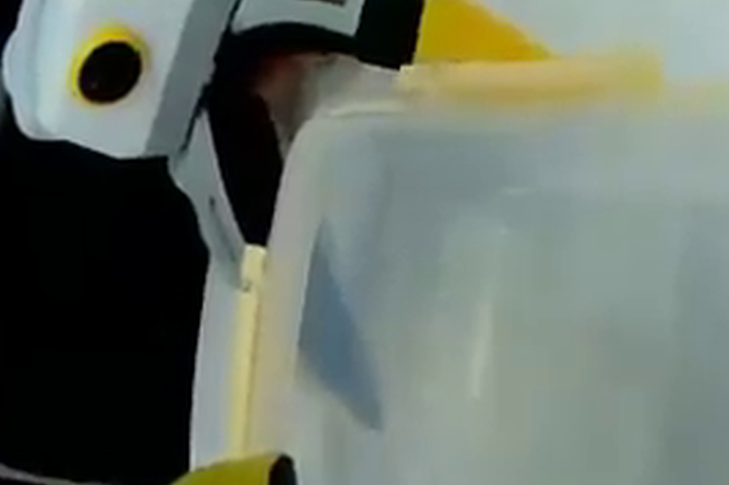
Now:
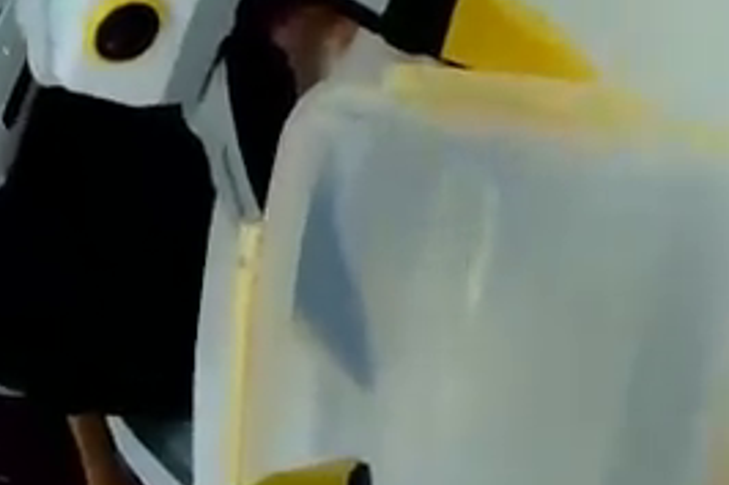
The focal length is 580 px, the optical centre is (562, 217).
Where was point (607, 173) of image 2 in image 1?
[622, 165]
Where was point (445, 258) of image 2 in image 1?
[457, 276]
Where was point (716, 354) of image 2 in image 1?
out of view
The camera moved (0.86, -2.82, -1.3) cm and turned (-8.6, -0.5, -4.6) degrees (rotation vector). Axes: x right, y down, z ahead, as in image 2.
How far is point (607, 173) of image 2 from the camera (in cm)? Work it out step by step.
In image 1: (622, 165)
Lens distortion: small
With the camera's turn undone = (622, 165) rotated by (8.6, 0.5, 4.6) degrees = (636, 81)
Disparity in y = 81 - 173 = -92 px
Pixels from centre = 81 - 217 = -136 px
Depth = (focal length * move down - pixels from centre * move ahead) / disparity = (580 * (-2.82) - (-136) * (-1.3)) / (-92) = (-1635.6 - 176.8) / (-92) = -1812.4 / (-92) = 19.7 cm
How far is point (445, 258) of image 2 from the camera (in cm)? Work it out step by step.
In image 1: (457, 276)
Lens distortion: small
With the camera's turn undone = (457, 276) rotated by (8.6, 0.5, 4.6) degrees = (462, 180)
Disparity in y = 180 - 258 = -78 px
Pixels from centre = 180 - 217 = -37 px
Depth = (focal length * move down - pixels from centre * move ahead) / disparity = (580 * (-2.82) - (-37) * (-1.3)) / (-78) = (-1635.6 - 48.1) / (-78) = -1683.7 / (-78) = 21.6 cm
